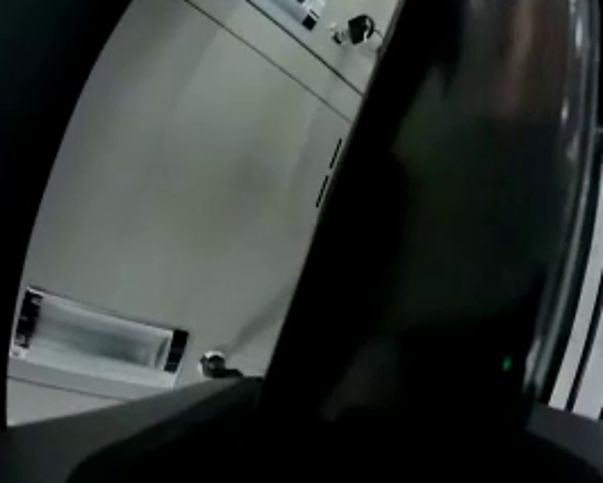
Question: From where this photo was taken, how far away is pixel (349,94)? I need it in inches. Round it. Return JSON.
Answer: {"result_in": 11}

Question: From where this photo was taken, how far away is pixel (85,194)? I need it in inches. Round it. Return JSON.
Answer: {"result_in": 7}

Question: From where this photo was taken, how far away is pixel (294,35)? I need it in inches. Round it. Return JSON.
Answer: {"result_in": 10}

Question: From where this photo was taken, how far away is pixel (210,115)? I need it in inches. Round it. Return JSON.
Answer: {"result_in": 9}

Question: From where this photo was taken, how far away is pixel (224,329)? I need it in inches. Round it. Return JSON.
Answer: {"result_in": 9}

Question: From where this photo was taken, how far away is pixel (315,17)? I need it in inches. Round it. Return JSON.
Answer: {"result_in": 10}

